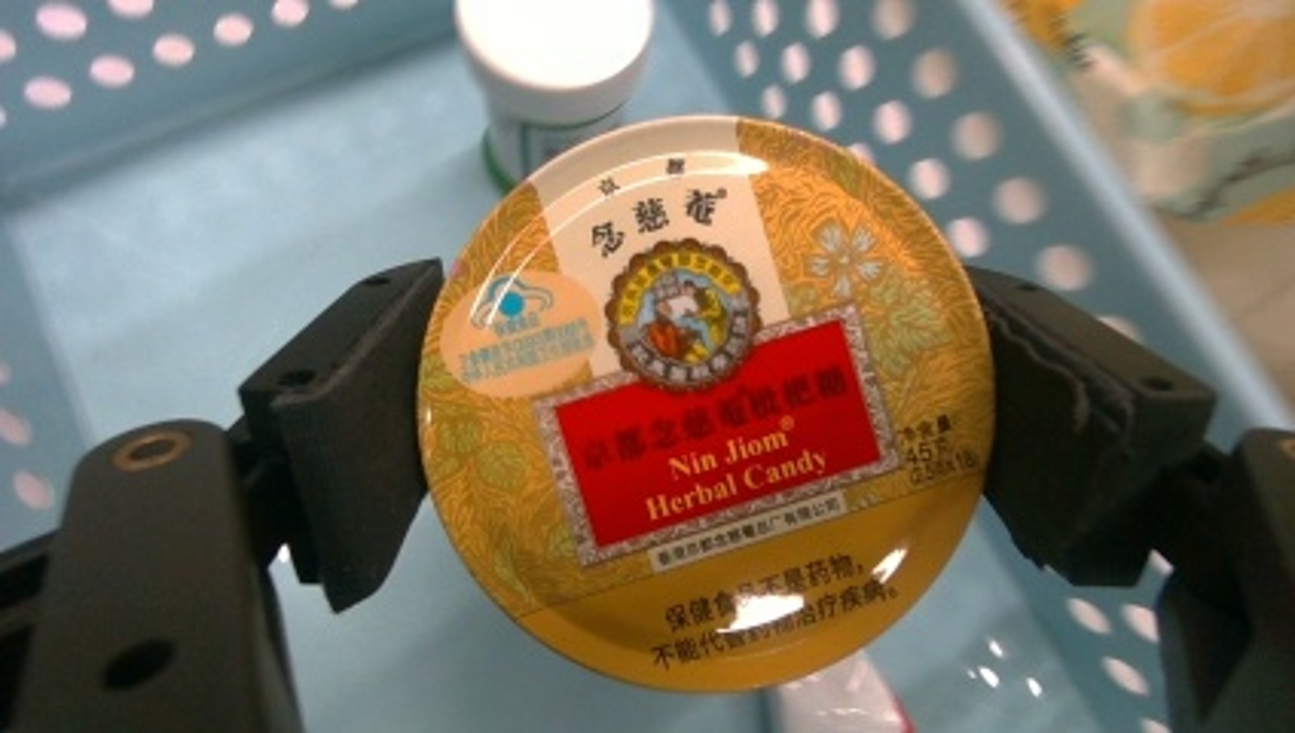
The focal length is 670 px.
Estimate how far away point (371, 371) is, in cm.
7.1
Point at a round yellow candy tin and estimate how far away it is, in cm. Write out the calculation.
Location: (707, 377)
Edge pixels: (419, 403), (991, 403)
Size in the image = 991 - 419 = 572 px
Actual size ≈ 6.2 cm
Distance = focal length · actual size / size in the image = 670 · 6.2 / 572 = 7.3 cm
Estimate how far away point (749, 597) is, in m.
0.072
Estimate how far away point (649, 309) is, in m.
0.071
